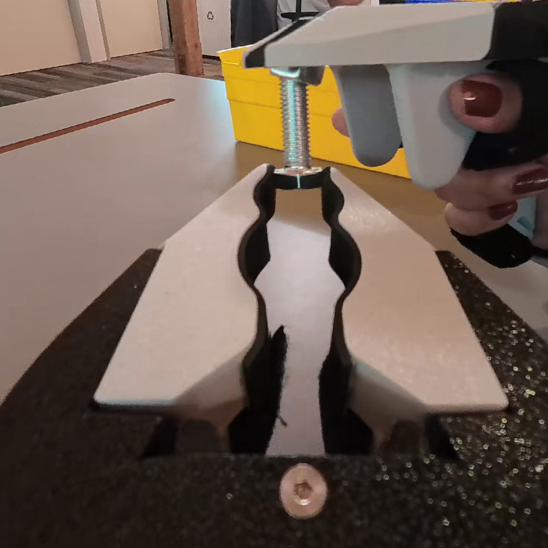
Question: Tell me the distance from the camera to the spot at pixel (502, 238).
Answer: Roughly 182 millimeters.

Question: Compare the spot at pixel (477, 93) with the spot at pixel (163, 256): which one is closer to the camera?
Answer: The spot at pixel (163, 256).

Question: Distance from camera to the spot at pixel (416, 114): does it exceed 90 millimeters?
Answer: Yes.

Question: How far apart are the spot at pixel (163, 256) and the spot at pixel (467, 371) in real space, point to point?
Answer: Roughly 65 millimeters.

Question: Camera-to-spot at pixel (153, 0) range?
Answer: Roughly 4453 millimeters.

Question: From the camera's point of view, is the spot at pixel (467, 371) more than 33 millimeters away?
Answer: Yes.

